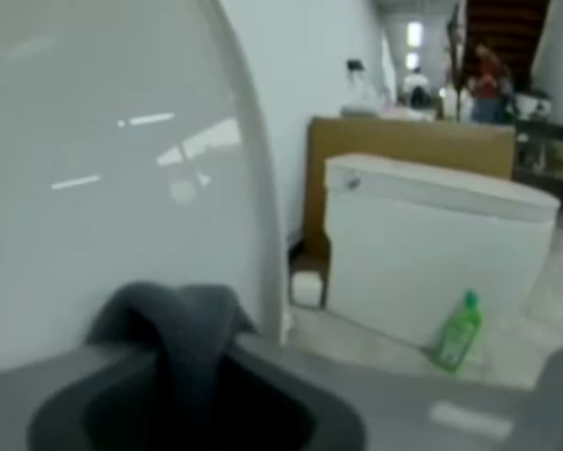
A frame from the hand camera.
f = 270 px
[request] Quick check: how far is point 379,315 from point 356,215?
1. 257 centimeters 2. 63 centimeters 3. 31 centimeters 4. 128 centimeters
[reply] 3.
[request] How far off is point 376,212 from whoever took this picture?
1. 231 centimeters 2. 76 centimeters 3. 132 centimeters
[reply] 2.
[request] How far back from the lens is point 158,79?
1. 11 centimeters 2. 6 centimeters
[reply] 1.
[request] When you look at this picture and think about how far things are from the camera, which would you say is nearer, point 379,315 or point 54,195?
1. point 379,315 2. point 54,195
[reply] 2.
